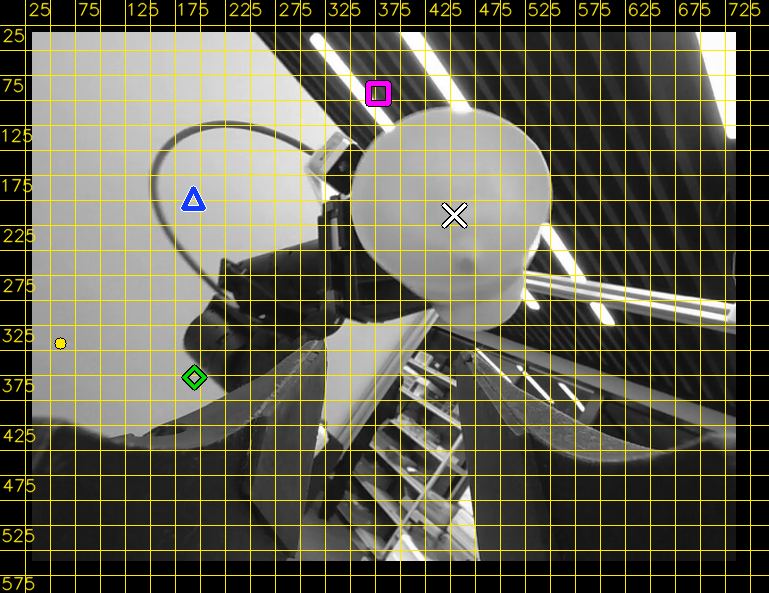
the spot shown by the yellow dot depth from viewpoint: 0.67 m
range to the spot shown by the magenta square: 2.86 m
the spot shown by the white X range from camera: 0.16 m
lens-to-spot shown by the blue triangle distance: 0.73 m
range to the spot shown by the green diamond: 0.79 m
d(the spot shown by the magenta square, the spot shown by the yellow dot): 2.66 m
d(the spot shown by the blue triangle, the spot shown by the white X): 0.69 m
